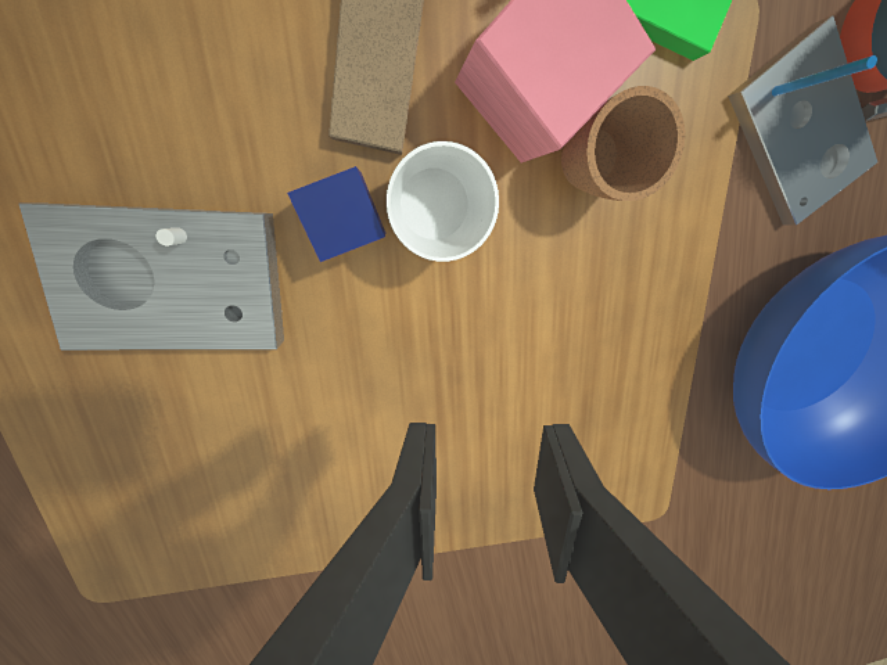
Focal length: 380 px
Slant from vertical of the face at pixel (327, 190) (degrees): 90°
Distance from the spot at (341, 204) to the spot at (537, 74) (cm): 9.3 cm
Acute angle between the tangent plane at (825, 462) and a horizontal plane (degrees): 66°
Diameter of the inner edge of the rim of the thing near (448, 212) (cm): 4.5 cm
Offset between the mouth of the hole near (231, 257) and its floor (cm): 0.4 cm
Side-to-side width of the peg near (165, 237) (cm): 0.7 cm
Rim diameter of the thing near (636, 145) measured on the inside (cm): 3.9 cm
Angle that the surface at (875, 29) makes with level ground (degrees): 89°
